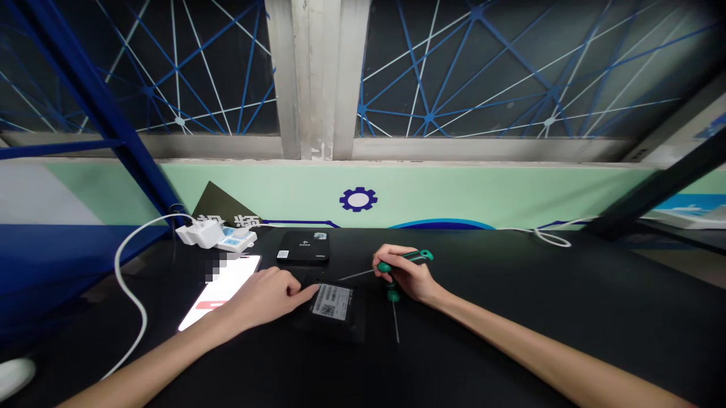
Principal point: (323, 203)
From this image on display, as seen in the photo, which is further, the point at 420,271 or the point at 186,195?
the point at 186,195

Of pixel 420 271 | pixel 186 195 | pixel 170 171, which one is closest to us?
pixel 420 271

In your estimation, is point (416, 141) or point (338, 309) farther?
point (416, 141)

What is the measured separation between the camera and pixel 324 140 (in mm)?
417

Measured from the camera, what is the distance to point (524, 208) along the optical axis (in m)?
0.499

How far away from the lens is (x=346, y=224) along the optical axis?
504 mm

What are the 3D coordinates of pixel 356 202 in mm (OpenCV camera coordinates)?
(83, -2, 456)

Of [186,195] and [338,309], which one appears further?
[186,195]

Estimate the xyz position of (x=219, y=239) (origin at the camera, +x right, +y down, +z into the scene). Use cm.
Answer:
(-23.7, 10.9, 40.6)

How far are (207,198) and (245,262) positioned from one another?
9.76 inches

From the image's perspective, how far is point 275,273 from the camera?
0.266m

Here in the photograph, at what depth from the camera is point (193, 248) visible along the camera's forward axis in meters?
0.419

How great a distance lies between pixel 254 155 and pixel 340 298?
18.86 inches

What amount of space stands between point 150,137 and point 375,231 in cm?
68.1

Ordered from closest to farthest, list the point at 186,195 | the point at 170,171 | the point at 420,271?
the point at 420,271, the point at 170,171, the point at 186,195

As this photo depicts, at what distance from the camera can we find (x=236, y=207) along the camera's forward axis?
0.480 metres

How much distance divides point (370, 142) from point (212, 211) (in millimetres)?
495

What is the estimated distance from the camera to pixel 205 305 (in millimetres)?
285

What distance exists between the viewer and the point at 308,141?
0.423 metres

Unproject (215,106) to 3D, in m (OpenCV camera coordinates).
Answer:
(-0.260, -0.303, 0.426)

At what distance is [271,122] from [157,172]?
0.982 feet

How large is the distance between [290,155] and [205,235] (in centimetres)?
33.2

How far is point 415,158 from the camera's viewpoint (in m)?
0.511
